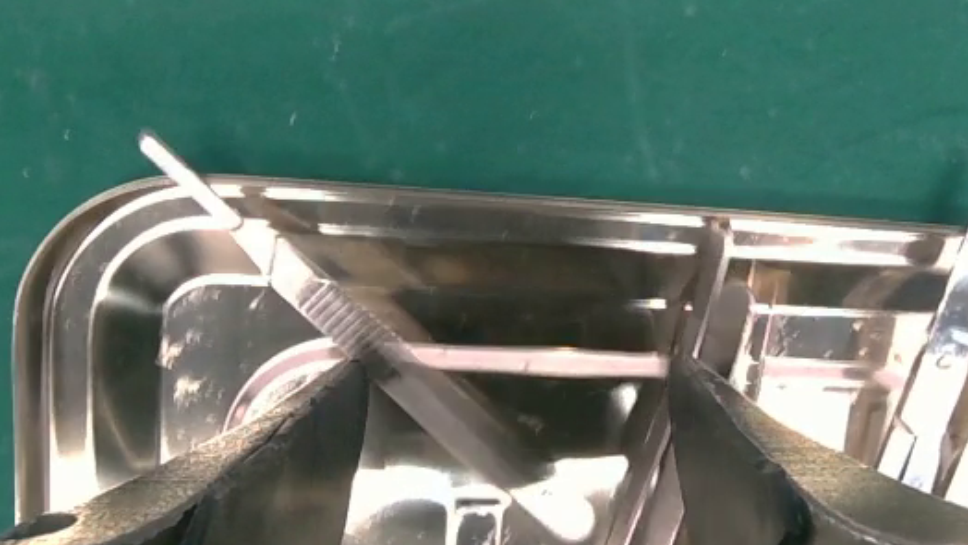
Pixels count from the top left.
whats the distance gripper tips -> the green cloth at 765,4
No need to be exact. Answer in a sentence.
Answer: The green cloth lies roughly 94 mm from the fingertips.
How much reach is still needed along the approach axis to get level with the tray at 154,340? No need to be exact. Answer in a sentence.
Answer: The gripper's remaining advance to be level with the tray is 7 mm.
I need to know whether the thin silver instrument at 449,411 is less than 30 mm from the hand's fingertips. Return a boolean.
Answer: true
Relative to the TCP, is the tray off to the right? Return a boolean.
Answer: false
